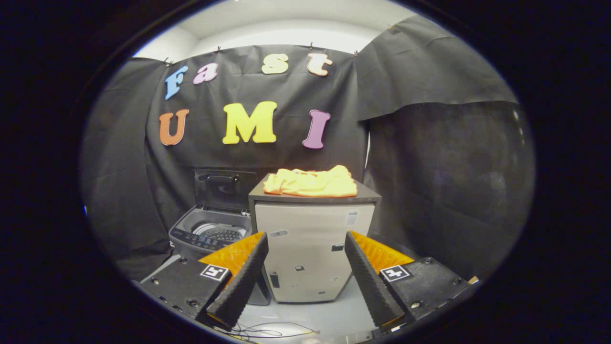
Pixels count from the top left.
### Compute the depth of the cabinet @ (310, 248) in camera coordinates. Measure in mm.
It's roughly 420 millimetres from the lens.

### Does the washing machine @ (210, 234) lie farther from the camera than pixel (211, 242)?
yes

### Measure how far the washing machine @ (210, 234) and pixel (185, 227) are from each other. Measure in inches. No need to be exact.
Estimated: 5 inches.

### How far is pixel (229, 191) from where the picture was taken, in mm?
The depth is 657 millimetres.

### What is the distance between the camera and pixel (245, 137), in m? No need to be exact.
0.90 metres.

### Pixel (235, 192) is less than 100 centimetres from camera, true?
yes

